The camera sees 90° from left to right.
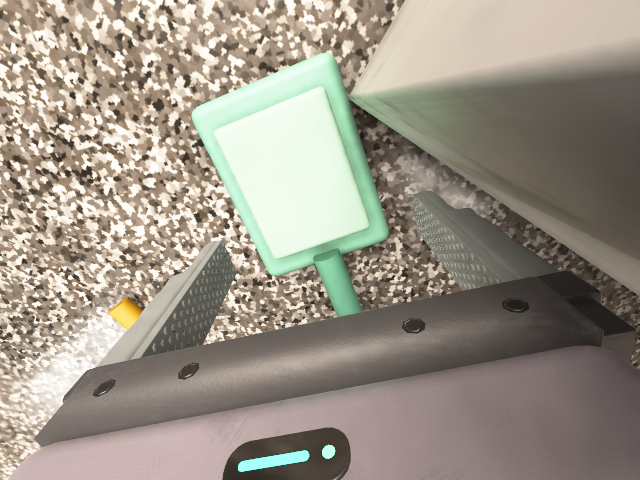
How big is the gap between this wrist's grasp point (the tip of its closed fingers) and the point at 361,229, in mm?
61

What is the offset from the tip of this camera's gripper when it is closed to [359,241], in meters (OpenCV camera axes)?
(0.031, 0.004, 0.063)

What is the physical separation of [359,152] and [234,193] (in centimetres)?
9.5

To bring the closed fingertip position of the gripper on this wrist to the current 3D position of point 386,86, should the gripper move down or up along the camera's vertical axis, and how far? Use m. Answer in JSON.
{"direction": "up", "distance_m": 0.045}

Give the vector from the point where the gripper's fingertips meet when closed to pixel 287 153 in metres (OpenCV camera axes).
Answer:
(-0.022, -0.056, 0.030)

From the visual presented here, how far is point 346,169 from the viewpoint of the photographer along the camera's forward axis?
8.66 inches

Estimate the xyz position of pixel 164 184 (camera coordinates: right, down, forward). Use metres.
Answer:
(-0.120, -0.043, 0.246)

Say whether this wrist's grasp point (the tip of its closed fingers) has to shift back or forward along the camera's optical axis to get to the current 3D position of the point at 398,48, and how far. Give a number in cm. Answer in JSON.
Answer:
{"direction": "back", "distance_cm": 6.8}

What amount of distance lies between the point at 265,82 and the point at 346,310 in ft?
0.575

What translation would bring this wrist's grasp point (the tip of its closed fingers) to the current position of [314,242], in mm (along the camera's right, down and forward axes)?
(-4, 4, 56)

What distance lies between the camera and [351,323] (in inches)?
2.84

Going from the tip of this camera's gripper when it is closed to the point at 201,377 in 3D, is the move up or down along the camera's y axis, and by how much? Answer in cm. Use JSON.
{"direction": "down", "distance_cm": 3.2}

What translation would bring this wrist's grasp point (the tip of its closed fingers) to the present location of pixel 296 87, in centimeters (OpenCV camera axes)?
(-1.5, -9.6, 1.9)

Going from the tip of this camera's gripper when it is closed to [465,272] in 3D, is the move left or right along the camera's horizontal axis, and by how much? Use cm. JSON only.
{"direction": "right", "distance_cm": 5.5}

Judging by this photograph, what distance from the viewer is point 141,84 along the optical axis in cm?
21.9

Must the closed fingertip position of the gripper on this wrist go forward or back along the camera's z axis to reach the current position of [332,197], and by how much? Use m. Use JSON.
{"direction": "forward", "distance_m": 0.042}

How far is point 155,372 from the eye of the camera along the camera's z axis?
0.242 ft

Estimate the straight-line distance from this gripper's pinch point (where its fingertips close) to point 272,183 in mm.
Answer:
63

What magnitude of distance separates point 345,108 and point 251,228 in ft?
0.360

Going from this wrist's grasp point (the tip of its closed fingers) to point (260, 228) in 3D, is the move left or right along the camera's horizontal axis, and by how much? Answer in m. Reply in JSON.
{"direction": "left", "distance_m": 0.044}
